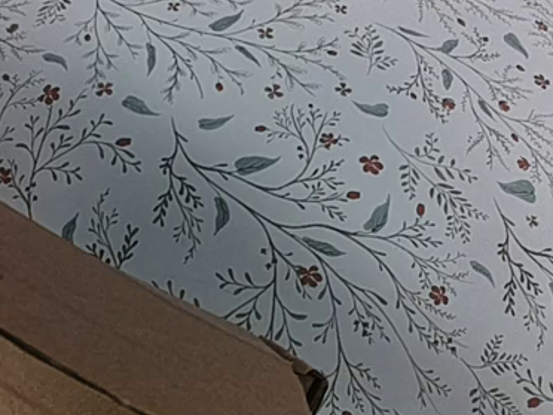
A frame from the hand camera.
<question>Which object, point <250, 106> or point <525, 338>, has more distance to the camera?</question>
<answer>Point <250, 106></answer>
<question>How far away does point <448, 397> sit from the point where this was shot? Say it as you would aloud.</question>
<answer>Thirty centimetres</answer>
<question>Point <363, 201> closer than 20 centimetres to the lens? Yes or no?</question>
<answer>No</answer>
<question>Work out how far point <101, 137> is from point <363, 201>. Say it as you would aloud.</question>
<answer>Nineteen centimetres</answer>
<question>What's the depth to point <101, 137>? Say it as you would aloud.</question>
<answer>Thirty-six centimetres</answer>
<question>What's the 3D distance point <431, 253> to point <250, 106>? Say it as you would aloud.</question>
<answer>Seventeen centimetres</answer>
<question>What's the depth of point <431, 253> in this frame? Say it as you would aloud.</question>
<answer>Thirty-four centimetres</answer>
